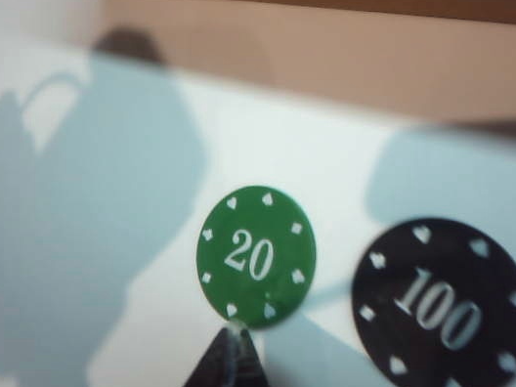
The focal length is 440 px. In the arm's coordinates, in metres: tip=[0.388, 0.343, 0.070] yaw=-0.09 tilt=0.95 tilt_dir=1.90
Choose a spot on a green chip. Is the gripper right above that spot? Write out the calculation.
Green chip: at (255, 251)
Where the gripper would land: (286, 323)
Error right in the picture ≈ -0.010 m
Error up in the picture ≈ 0.018 m
Picture right, in the arm's axes = (cos(yaw), sin(yaw)) = (cos(-0.09), sin(-0.09)) = (0.996, -0.090)
Picture up, in the arm's axes = (-sin(yaw), cos(yaw)) = (0.090, 0.996)
Move = error right × picture right + error up × picture up = -0.010 × (0.996, -0.090) + 0.018 × (0.090, 0.996) = (-0.008, 0.019) m
New position = tip + move = (0.388, 0.343) + (-0.008, 0.019) = (0.380, 0.362) m
Distance to move = √((-0.008)² + 0.019²) = 0.021 m
Lined up (within 0.02 m)? 0.021 ≥ 0.02, so no
